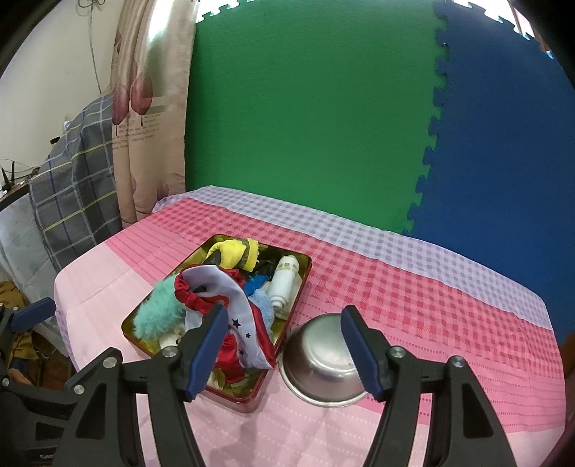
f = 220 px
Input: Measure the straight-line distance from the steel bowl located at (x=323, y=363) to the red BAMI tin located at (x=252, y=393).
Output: Roughly 8.0 cm.
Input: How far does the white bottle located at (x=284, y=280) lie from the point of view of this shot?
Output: 28.9 cm.
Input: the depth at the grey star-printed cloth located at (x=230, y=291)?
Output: The camera is 17.9 cm from the grey star-printed cloth located at (x=230, y=291).
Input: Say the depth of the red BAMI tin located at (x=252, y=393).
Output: 16.5 cm or so.
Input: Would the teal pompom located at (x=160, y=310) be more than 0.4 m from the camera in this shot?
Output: No
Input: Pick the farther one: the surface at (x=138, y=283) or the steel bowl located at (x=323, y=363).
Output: Farther: the surface at (x=138, y=283)
